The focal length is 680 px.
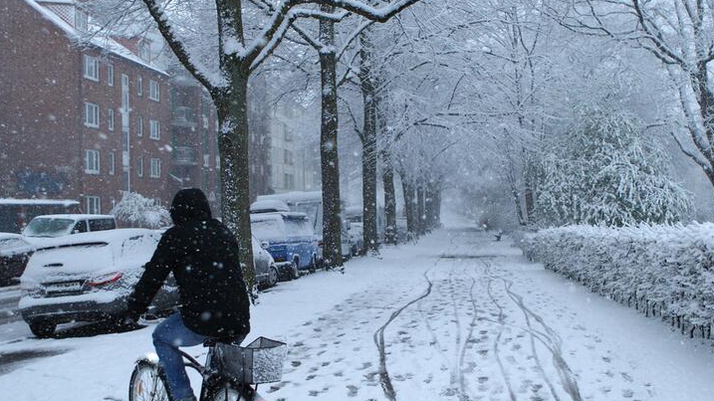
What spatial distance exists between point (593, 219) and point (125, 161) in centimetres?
3218

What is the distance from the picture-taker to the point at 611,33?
2023 cm

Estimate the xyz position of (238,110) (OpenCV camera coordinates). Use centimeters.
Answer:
(-218, -165, 1264)

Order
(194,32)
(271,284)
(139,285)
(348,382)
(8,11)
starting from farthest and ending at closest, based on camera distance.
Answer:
1. (8,11)
2. (194,32)
3. (271,284)
4. (348,382)
5. (139,285)

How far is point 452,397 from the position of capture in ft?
20.6

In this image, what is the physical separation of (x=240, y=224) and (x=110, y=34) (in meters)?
6.97

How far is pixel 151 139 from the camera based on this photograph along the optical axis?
165 feet

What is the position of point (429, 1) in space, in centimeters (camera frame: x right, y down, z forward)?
(181, -493, 1689)

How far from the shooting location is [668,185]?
82.5 feet

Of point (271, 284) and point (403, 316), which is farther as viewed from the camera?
point (271, 284)

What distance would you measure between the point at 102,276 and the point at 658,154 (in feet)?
73.8

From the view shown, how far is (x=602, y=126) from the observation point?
1003 inches

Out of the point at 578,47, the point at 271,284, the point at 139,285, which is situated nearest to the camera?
the point at 139,285

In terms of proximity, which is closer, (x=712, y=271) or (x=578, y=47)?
(x=712, y=271)

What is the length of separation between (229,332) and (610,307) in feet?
32.2

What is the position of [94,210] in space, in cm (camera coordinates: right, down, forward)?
(-1613, 64, 4231)

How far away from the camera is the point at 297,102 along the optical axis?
87.6 feet

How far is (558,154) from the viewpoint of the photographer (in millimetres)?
26965

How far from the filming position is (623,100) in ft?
88.7

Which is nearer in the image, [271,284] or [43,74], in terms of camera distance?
[271,284]

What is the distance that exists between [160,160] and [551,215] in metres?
33.7

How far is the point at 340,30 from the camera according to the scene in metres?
22.5

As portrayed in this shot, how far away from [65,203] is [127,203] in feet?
14.1
